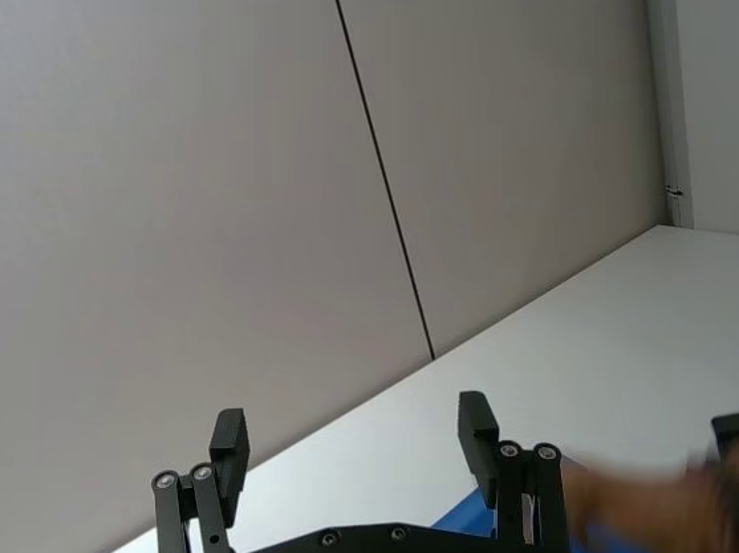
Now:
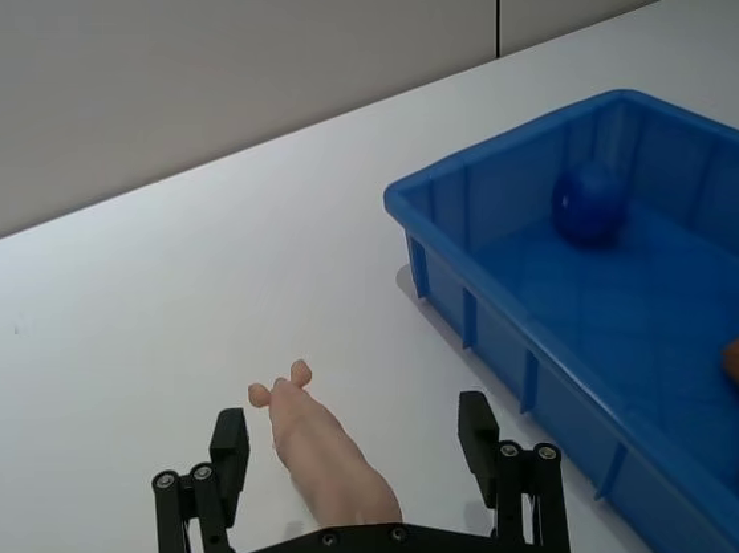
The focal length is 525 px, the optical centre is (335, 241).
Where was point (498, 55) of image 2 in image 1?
[433, 356]
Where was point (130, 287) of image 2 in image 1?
out of view
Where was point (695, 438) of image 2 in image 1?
out of view
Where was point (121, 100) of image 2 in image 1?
[67, 482]
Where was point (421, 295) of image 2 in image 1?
out of view
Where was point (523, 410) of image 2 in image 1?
out of view
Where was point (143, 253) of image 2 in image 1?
out of view
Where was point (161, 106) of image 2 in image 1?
[108, 479]
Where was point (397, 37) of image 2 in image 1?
[336, 364]
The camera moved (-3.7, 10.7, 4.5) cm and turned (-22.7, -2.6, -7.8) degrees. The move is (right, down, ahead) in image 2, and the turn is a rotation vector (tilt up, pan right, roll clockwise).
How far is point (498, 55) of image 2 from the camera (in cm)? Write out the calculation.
In image 1: (433, 356)
Lens distortion: small
With the camera's turn undone = (433, 356) rotated by (22.7, 2.6, 7.8) degrees = (455, 160)
Disparity in y = 160 - 55 = 105 px
Pixels from centre = 160 - 241 = -81 px
Depth = (focal length * move down - pixels from centre * move ahead) / disparity = (525 * 10.7 - (-81) * 4.5) / 105 = (5617.5 - (-364.5)) / 105 = 5982 / 105 = 57.0 cm
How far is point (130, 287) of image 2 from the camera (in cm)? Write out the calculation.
In image 1: out of view, so can't triangulate
Depth: about 36.5 cm
